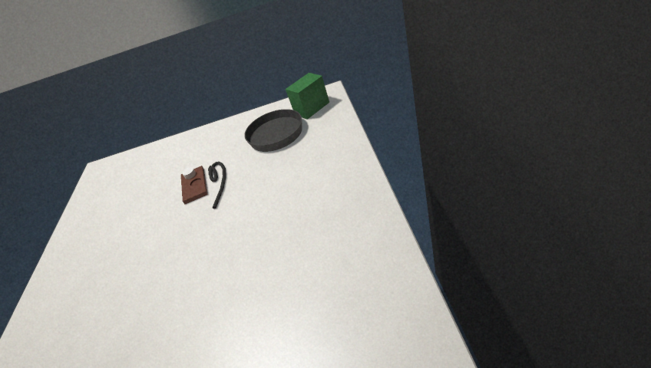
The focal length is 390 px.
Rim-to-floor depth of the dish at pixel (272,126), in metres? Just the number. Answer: 0.016
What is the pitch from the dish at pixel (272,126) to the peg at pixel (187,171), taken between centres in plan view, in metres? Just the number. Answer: 0.188
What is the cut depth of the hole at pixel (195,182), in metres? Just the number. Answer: 0.004
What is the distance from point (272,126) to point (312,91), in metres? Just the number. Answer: 0.112
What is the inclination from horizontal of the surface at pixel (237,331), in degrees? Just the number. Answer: 0
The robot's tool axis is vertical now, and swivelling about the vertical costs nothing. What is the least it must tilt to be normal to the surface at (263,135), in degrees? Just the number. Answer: 0
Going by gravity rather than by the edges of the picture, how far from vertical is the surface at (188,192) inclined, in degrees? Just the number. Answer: 90
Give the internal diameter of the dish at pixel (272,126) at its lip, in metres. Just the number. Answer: 0.119
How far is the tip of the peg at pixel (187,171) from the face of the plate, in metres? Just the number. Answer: 0.011
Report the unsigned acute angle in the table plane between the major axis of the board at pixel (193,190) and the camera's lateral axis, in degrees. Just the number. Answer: 71
